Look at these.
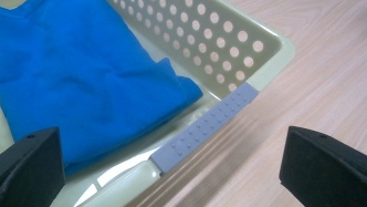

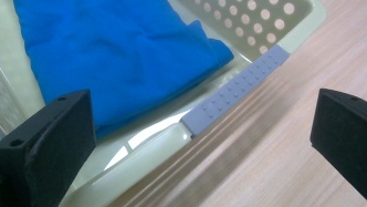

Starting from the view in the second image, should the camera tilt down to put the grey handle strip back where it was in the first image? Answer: no
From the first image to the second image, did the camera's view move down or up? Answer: down
